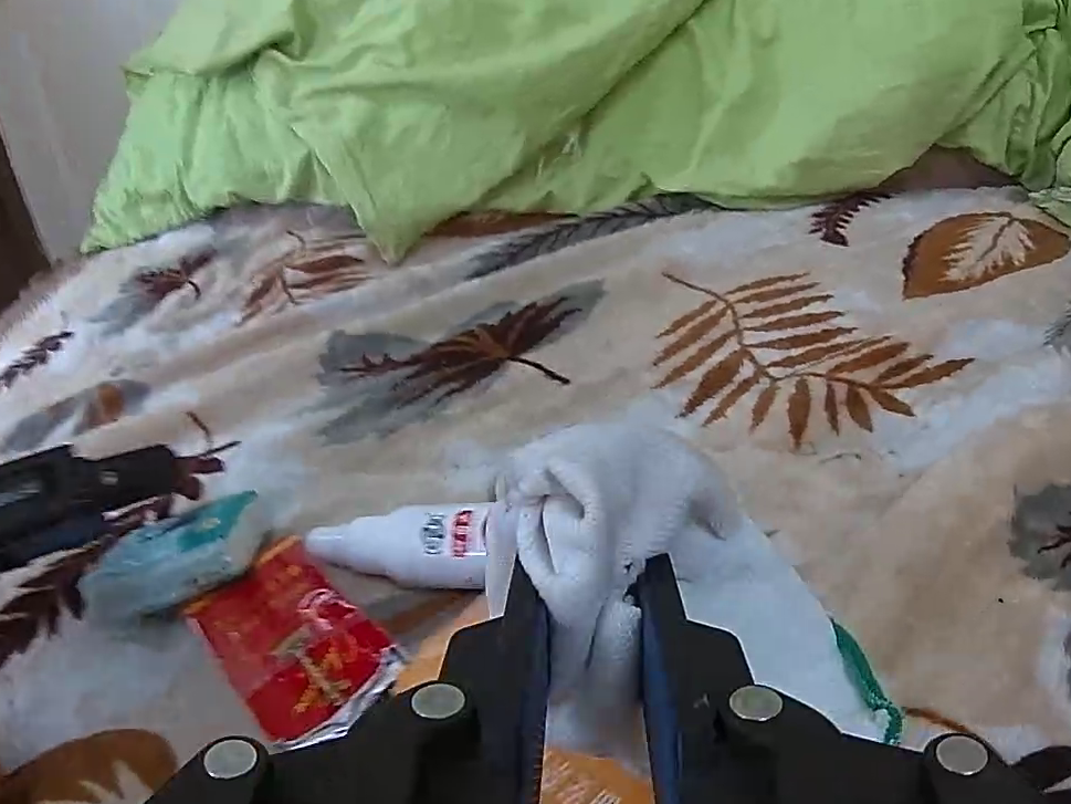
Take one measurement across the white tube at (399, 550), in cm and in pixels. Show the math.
Physical size ≈ 2.6 cm
Endpoints: (399, 509), (399, 582)
Size in pixels = 582 - 509 = 73 px
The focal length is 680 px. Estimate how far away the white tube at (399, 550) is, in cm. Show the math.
Depth = focal length · physical size / size in pixels = 680 · 2.6 / 73 = 24.2 cm
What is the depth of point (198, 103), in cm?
52.0
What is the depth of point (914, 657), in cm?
18.0
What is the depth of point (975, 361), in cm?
28.9
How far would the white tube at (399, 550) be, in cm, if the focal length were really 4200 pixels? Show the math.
Depth = focal length · physical size / size in pixels = 4200 · 2.6 / 73 = 149.6 cm
